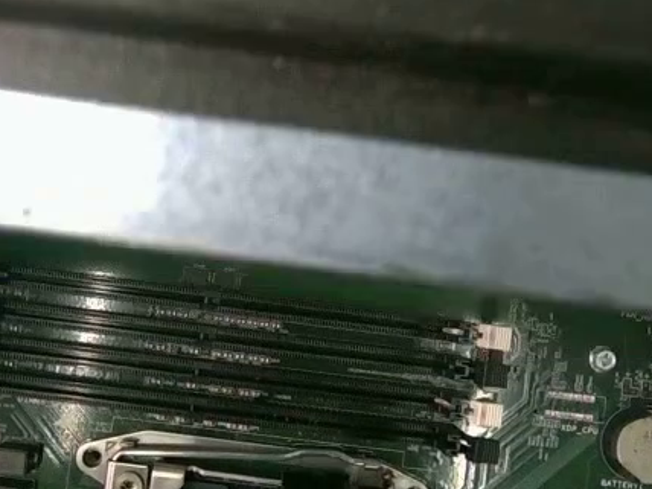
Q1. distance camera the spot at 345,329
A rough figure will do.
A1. 18 centimetres.

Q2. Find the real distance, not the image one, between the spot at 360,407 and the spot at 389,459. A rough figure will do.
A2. 2 centimetres.

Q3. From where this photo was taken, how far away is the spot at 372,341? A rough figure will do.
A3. 18 centimetres.

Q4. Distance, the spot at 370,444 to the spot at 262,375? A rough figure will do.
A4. 4 centimetres.

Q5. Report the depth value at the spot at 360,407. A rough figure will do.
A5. 18 centimetres.

